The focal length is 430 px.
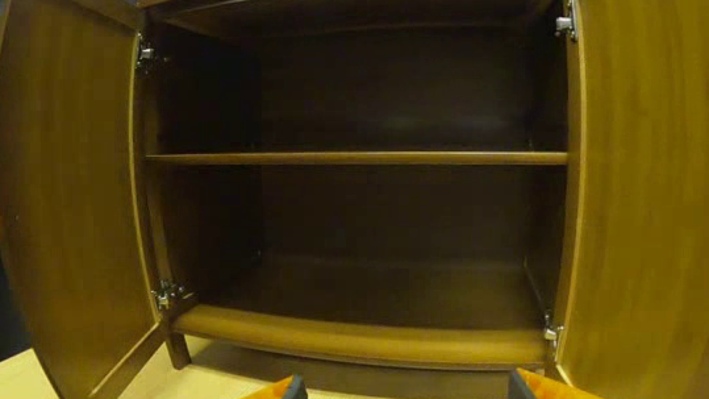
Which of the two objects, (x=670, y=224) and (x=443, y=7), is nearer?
(x=670, y=224)

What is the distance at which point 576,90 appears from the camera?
374 mm

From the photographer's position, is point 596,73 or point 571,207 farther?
point 571,207

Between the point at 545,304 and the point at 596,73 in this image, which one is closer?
the point at 596,73

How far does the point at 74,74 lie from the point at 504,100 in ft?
2.40

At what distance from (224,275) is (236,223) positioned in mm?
126

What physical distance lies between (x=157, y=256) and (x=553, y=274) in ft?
1.90

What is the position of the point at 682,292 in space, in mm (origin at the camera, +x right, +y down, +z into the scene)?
(197, 68, 193)

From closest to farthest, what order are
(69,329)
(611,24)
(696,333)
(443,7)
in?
(696,333) < (611,24) < (69,329) < (443,7)

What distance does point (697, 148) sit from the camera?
0.587ft

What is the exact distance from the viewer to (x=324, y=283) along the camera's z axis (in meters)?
0.81

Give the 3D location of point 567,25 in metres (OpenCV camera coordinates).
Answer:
(0.219, -0.205, 0.363)

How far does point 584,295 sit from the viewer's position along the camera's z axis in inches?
14.52

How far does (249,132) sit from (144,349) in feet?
1.77

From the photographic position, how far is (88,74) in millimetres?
417

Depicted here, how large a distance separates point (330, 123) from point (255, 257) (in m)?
0.38

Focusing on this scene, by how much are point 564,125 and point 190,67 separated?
1.907 feet

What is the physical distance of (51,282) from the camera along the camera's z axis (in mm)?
362

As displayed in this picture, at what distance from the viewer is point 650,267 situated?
23.9cm

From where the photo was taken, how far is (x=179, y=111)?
627 millimetres

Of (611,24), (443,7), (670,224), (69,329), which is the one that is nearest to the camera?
(670,224)

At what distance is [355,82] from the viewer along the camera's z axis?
843 millimetres

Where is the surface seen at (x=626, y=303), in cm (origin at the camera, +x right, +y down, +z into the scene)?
(21.1, 9.6, 27.2)
